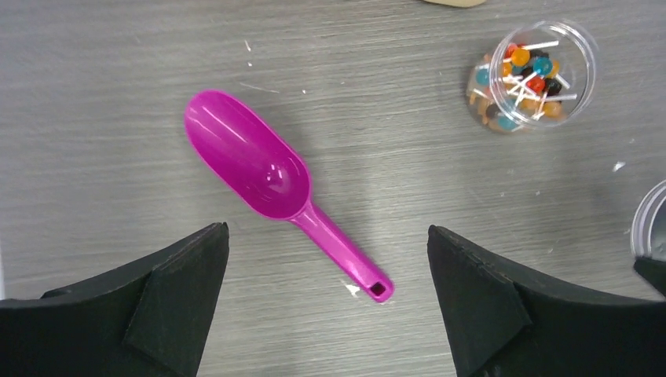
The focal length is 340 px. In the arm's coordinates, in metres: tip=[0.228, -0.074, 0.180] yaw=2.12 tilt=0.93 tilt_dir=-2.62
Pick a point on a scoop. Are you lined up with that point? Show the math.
Scoop: pixel (259, 169)
Going straight down, the gripper lands at: (325, 221)
Offset right in the picture ≈ -0.056 m
Offset up in the picture ≈ 0.044 m
Picture right, in the arm's axes = (cos(yaw), sin(yaw)) = (cos(2.12), sin(2.12)) = (-0.522, 0.853)
Picture up, in the arm's axes = (-sin(yaw), cos(yaw)) = (-0.853, -0.522)
Move = offset right · picture right + offset up · picture up = -0.056 · (-0.522, 0.853) + 0.044 · (-0.853, -0.522) = (-0.008, -0.071) m
Target = tip + move = (0.228, -0.074) + (-0.008, -0.071) = (0.220, -0.145) m
Length of the move = √((-0.008)² + (-0.071)²) = 0.071 m
Lined up (within 0.02 m)? 0.071 ≥ 0.02, so no
